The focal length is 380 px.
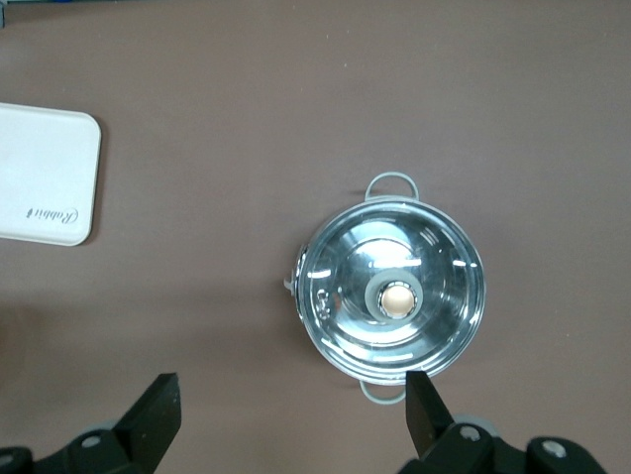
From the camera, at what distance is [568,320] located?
614mm

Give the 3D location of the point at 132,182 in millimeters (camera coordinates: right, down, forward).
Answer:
(-304, -90, 636)

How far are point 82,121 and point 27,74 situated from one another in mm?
123

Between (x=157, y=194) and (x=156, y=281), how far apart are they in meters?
0.143

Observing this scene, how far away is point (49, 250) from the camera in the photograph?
645mm

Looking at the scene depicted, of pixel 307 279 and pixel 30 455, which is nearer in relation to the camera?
pixel 30 455

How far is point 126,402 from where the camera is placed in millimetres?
648

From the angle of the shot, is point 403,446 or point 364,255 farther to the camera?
point 403,446

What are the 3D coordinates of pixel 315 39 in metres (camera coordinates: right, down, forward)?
(0.000, -0.319, 0.617)

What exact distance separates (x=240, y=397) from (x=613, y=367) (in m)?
0.614

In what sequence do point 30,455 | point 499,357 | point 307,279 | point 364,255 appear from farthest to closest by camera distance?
point 499,357, point 364,255, point 307,279, point 30,455

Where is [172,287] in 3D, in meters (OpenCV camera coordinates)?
(-0.238, 0.083, 0.639)

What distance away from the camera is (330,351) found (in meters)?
0.510

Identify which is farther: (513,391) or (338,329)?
(513,391)

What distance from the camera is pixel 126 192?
2.090ft

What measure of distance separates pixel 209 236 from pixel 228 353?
0.647ft

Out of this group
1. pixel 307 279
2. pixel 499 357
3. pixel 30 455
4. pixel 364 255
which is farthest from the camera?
pixel 499 357

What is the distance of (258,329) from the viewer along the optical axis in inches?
25.01

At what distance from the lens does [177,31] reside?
24.63 inches

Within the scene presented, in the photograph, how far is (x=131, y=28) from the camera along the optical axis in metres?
0.629

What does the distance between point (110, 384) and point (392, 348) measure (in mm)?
478

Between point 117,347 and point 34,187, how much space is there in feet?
0.990

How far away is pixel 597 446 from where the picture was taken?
0.618m
